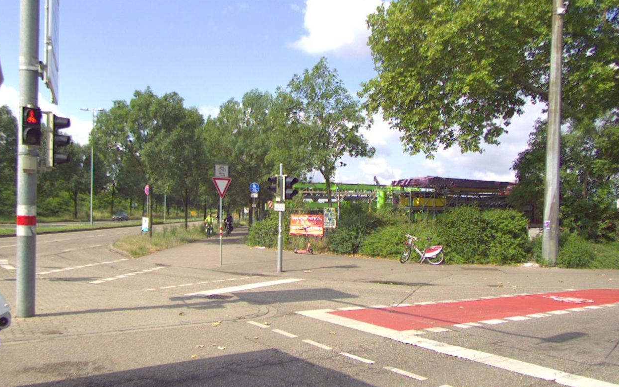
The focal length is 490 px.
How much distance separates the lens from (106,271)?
48.9ft

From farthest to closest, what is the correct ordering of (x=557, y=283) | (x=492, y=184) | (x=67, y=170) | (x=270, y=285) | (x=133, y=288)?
(x=67, y=170)
(x=492, y=184)
(x=557, y=283)
(x=270, y=285)
(x=133, y=288)

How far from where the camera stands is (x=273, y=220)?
2573cm

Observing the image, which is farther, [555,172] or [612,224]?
[612,224]

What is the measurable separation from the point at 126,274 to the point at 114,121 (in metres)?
13.9

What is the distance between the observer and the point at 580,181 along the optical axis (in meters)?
21.2

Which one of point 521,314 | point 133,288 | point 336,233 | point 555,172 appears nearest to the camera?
point 521,314

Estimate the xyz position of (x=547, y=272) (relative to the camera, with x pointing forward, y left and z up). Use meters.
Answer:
(17.39, -7.73, -2.55)

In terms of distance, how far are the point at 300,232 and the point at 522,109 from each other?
13.4 meters

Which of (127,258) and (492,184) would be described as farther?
(492,184)

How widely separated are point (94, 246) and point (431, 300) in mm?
19401

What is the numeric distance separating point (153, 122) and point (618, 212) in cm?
2199

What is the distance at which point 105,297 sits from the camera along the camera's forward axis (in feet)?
31.5

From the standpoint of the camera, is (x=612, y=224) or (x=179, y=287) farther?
(x=612, y=224)

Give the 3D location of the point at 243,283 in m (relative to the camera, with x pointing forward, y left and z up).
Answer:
(12.97, 1.78, -2.32)

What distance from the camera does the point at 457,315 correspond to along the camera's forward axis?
889cm

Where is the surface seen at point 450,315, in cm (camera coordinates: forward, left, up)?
(896, -244, -206)

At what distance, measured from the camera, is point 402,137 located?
75.6ft

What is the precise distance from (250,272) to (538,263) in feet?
34.9

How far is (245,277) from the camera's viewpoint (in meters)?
15.0

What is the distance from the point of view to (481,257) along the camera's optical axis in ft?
63.6

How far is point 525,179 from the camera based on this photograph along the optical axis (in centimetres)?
2245

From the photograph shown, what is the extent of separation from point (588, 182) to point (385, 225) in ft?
25.9
